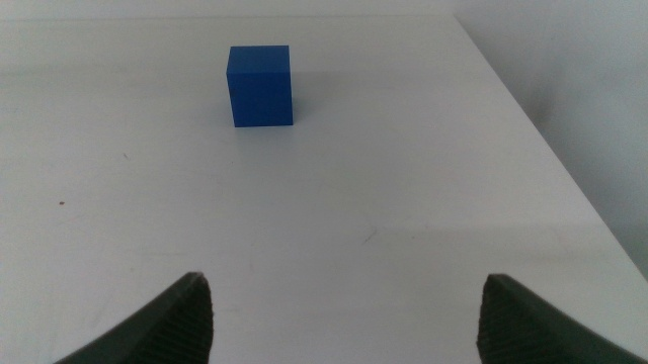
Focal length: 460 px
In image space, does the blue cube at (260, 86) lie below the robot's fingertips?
no

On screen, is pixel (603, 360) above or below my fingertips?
below

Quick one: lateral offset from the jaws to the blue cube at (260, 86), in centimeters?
5.8 centimeters to the left

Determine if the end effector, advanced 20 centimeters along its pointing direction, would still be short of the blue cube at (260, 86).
yes

